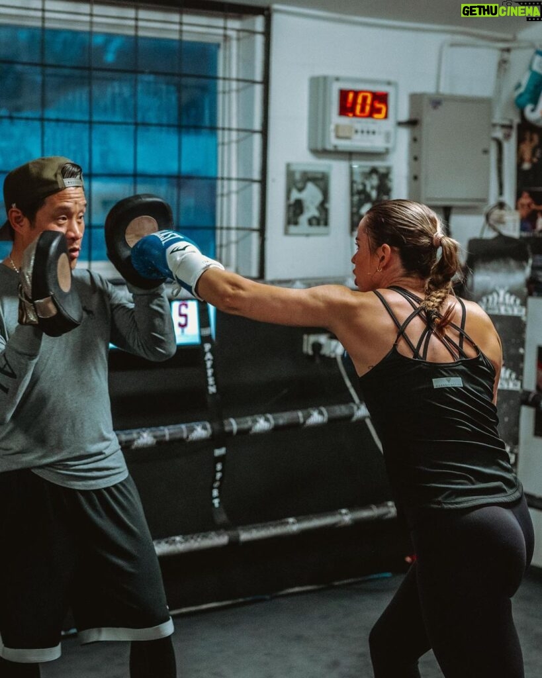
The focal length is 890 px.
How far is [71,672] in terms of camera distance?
108 inches

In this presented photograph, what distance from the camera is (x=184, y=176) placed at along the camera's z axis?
3459 mm

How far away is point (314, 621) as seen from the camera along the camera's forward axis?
3.19 meters

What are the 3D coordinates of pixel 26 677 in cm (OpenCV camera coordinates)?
(-54, 75, 196)

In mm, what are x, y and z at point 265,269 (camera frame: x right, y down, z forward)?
(-21, -277, 3521)

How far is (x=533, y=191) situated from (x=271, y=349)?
1530 mm

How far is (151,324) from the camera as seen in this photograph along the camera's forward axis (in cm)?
213

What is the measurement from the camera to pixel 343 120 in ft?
11.6

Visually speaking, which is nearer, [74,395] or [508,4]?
[74,395]

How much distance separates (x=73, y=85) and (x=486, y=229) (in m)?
1.91

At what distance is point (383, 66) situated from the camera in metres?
3.70

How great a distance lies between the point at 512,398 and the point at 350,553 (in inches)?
35.3

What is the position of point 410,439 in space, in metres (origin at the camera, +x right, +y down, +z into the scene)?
(0.28, 0.21, 1.80)

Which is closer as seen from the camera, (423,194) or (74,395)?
(74,395)

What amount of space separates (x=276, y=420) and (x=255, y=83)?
132cm

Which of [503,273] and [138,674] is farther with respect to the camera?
[503,273]

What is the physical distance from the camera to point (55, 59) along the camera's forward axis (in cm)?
318

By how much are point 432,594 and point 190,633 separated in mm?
1524

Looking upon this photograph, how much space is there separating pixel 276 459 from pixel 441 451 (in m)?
1.65

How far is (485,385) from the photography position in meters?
1.85

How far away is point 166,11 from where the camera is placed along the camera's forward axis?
3301 millimetres
